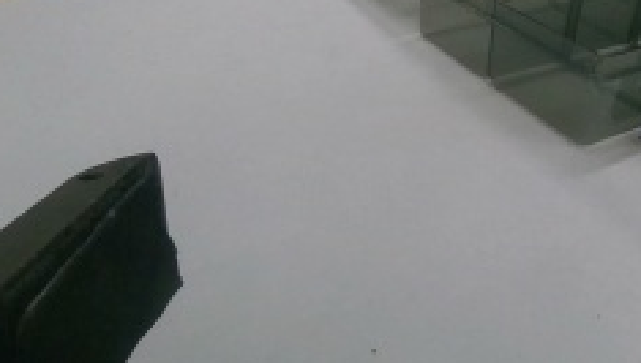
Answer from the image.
### Estimate how far from the lens the surface at (200, 347) is.
17.3 centimetres

### Quick one: how much further out is the surface at (165, 25) than the surface at (486, 170)?
11.7 centimetres

### Can you tell how far the surface at (320, 317) is from the camera?
17.8 centimetres

### What's the depth to the surface at (396, 222)?
20.8 centimetres

